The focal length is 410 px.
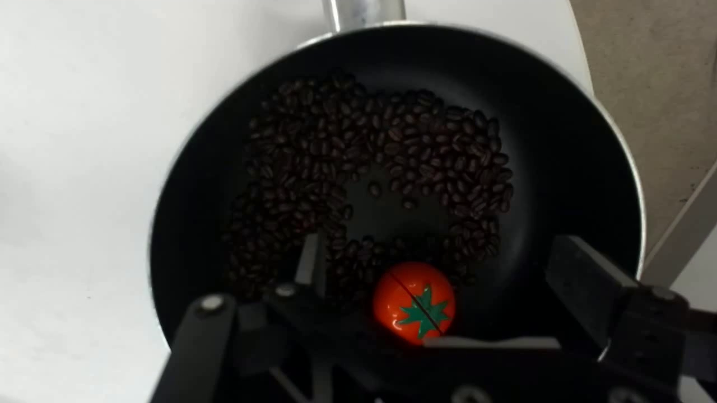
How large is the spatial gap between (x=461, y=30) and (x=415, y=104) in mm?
109

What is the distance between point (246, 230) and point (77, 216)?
0.119m

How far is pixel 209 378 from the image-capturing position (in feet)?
0.273

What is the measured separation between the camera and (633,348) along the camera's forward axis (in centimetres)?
8.7

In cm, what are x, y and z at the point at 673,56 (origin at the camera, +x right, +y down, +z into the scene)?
(85.0, -39.3, 111.1)

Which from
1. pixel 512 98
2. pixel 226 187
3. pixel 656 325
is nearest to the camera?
pixel 656 325

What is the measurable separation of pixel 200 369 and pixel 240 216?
217mm

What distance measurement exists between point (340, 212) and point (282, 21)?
0.135m

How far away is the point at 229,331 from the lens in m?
0.098

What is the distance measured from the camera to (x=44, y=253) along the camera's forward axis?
0.299 metres

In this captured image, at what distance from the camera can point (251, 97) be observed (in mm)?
257

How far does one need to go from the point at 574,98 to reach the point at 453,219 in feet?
0.461

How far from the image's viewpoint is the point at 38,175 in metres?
0.281

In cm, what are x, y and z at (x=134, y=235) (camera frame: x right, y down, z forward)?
(-16.3, 2.4, 30.0)

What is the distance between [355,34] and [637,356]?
6.11 inches

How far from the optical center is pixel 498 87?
0.256 m

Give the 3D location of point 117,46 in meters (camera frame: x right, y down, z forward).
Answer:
(-0.152, -0.098, 0.260)

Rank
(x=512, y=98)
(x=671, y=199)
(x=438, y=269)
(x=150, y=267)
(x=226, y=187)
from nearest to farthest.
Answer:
(x=150, y=267), (x=512, y=98), (x=226, y=187), (x=438, y=269), (x=671, y=199)

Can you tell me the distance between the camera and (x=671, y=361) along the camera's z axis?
8.4 centimetres

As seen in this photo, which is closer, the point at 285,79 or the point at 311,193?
the point at 285,79

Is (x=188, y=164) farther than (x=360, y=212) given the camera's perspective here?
No

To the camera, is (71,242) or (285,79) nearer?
(285,79)

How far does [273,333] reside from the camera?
11.1cm
